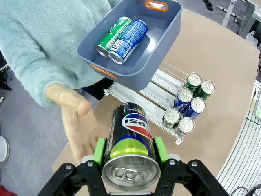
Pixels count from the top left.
As the crow flies, the green can seen at (114,36) to the spot at pixel (18,178) is 2.200 meters.
The estimated depth of the blue can seen at (129,37) from the camera is 0.376 meters.
The photo places the spot at pixel (81,10) at a depth of 0.414 meters.
The range from the camera to the green can seen at (114,36) is 0.385 meters.
Checking the spot at pixel (18,178) against the black can seen at (131,137), the one with less depth is the black can seen at (131,137).
From the viewpoint of this photo, the spot at pixel (234,117) is 0.531 meters away.
Measured point to point, the spot at pixel (26,132) and the black can seen at (131,137) are 2.091 meters apart.
